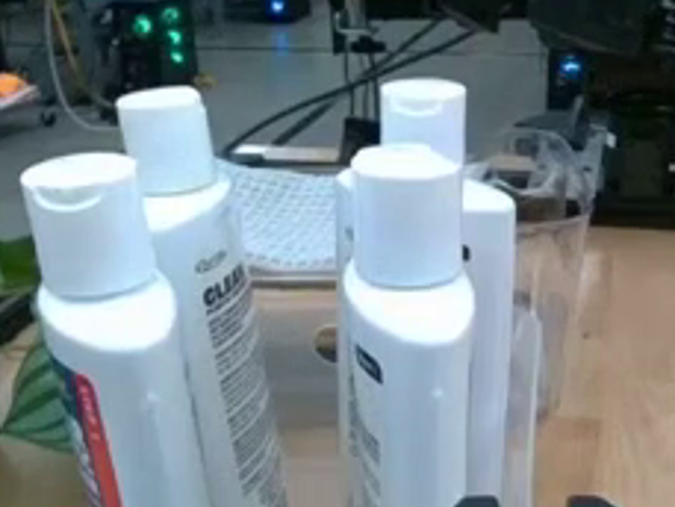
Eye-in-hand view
### how wide would u say the white cap located at 81,187 is
Edge to edge, the white cap located at 81,187 spans 2.6 cm.

### In this picture, how far from the camera is the small white squeeze bottle located at 408,302?
The small white squeeze bottle located at 408,302 has a depth from the camera of 24.5 cm.

